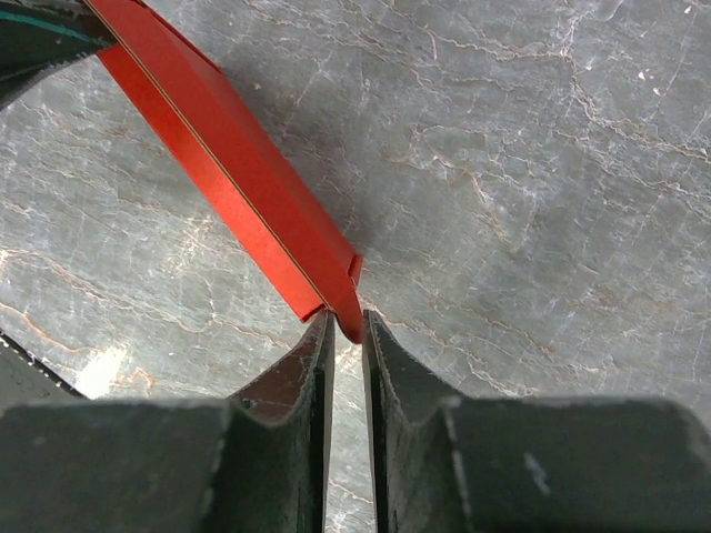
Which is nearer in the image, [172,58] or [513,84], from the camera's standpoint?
[172,58]

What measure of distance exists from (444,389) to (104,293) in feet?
0.791

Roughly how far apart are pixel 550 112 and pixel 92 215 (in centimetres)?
25.6

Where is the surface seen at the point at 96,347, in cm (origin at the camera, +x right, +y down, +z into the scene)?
(-15.8, 4.9, 26.5)

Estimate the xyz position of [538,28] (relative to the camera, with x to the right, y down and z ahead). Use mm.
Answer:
(90, -116, 209)

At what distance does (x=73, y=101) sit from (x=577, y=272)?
29.0 cm

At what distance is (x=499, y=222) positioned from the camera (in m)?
0.228

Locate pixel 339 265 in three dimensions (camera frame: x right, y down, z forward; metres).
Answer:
(-0.005, 0.000, 0.155)

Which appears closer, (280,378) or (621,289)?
(280,378)

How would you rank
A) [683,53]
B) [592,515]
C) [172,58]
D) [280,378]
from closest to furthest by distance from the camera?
1. [592,515]
2. [280,378]
3. [172,58]
4. [683,53]

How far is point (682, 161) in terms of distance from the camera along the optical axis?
214mm

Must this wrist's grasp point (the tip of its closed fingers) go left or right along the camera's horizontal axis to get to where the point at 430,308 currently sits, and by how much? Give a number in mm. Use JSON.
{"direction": "right", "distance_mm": 45}

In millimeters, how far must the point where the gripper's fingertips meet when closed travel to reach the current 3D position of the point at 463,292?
108

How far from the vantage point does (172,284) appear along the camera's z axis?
25.2 centimetres

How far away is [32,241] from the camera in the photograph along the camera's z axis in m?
0.256

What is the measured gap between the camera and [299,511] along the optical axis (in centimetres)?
6.9

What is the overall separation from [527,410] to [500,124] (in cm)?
21.2

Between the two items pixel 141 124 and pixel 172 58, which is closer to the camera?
pixel 172 58

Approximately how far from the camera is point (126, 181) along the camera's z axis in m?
0.244

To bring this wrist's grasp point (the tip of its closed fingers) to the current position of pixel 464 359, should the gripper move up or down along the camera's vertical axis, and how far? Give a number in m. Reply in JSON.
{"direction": "down", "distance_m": 0.034}

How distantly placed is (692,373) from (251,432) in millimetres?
276

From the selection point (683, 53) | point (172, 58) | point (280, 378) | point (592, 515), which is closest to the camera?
point (592, 515)

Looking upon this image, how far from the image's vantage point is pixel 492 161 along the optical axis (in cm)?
22.3

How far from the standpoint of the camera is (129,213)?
24.7cm

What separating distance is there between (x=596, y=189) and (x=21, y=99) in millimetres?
315

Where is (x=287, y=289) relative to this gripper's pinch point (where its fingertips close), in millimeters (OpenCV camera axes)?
(-23, -10, 16)

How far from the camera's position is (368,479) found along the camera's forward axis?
10.38 inches
